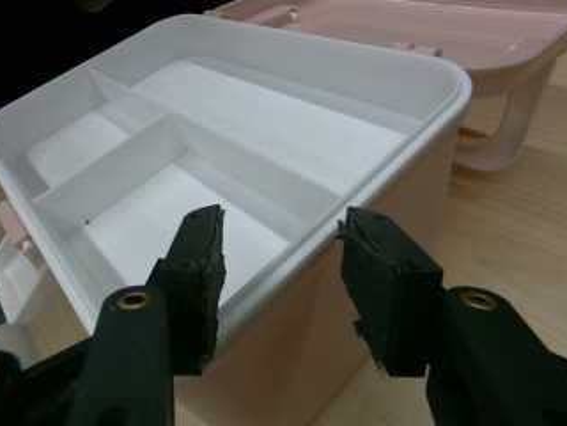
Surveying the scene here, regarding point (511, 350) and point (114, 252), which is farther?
point (114, 252)

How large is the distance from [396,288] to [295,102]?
0.556 ft

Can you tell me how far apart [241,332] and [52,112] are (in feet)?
0.734

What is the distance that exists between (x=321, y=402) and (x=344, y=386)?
0.020m

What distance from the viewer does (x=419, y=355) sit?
7.4cm

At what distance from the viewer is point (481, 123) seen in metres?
0.325

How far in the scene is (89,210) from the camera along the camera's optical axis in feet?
0.609

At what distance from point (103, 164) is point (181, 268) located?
0.448 ft

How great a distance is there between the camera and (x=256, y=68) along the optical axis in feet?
0.799

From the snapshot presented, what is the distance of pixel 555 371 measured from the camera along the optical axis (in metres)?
0.053

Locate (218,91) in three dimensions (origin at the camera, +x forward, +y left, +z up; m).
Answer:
(0.240, 0.041, 0.077)

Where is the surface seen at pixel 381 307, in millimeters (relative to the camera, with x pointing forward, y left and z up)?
(76, -19, -18)

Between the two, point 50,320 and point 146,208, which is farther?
point 50,320

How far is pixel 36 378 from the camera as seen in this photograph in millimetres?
57

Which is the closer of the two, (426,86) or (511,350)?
(511,350)

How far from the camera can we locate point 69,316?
0.870 feet

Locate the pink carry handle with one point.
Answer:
[497,134]

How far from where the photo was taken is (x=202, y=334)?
0.234ft
